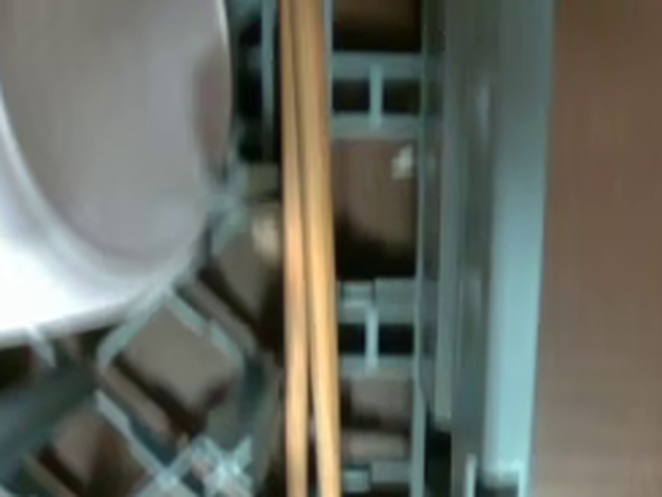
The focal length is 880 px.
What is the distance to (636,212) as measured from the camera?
259mm

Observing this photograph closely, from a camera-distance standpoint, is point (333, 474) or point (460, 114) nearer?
point (460, 114)

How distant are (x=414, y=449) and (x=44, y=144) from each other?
0.150 meters

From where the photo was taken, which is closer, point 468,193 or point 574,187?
point 468,193

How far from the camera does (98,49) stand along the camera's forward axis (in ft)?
0.517

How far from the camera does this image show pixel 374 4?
9.84 inches

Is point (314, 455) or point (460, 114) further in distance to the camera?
point (314, 455)

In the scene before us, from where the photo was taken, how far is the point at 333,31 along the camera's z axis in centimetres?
25.0

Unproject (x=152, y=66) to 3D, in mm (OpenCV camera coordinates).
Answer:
(-34, -34, 174)

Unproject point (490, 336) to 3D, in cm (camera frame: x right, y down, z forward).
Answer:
(3.0, 1.7, 16.5)

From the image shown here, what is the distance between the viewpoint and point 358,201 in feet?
0.841

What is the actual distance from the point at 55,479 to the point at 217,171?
125mm

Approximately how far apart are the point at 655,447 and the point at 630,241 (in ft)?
0.213

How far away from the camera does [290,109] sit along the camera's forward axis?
0.729 feet

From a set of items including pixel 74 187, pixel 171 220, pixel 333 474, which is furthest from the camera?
pixel 333 474

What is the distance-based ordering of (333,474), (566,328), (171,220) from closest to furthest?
(171,220) < (333,474) < (566,328)

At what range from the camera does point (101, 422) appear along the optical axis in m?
0.264

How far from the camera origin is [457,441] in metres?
0.194

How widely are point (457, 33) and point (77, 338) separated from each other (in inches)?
5.43

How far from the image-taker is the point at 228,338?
25.9 cm

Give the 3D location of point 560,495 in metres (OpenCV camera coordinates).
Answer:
(0.072, 0.078, 0.267)

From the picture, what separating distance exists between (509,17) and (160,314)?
0.144 metres

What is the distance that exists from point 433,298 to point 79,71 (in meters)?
0.121
